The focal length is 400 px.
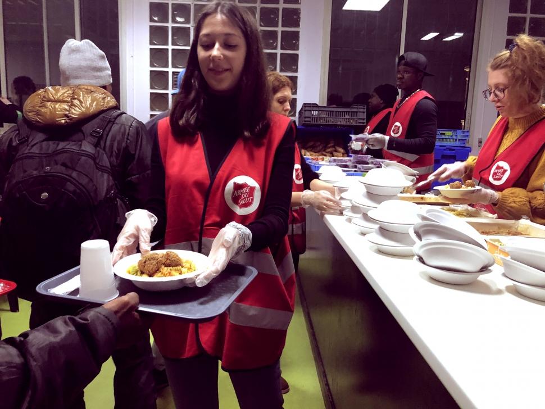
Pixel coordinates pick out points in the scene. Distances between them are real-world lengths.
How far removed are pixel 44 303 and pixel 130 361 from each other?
1.41 ft

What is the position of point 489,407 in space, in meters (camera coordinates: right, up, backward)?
(0.30, -0.28, -0.56)

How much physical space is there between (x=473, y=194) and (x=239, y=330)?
1.07 metres

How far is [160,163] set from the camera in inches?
50.5

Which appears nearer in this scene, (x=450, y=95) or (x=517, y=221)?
(x=517, y=221)

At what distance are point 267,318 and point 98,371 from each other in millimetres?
557

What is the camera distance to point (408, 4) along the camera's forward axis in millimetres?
5242

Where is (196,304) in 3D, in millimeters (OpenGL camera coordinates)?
(-181, -238, -959)

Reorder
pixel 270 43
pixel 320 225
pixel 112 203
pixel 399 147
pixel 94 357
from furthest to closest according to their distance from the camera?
pixel 270 43 → pixel 399 147 → pixel 320 225 → pixel 112 203 → pixel 94 357

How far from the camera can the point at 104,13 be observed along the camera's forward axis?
4.96m

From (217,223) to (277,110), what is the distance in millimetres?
1388

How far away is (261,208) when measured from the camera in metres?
1.26

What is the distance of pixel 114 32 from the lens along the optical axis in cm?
493

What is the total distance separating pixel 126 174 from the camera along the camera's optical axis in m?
1.60

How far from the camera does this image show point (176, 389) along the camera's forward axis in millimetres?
1249

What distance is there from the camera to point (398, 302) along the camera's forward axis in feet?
3.00

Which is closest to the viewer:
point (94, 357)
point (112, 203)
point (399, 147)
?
point (94, 357)

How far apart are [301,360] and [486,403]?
2.01 metres

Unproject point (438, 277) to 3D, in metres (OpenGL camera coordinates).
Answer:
(0.42, -0.18, -1.02)

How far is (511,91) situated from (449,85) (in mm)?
4051

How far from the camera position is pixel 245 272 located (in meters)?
1.13

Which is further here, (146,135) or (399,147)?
(399,147)

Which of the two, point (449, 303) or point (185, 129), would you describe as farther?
point (185, 129)
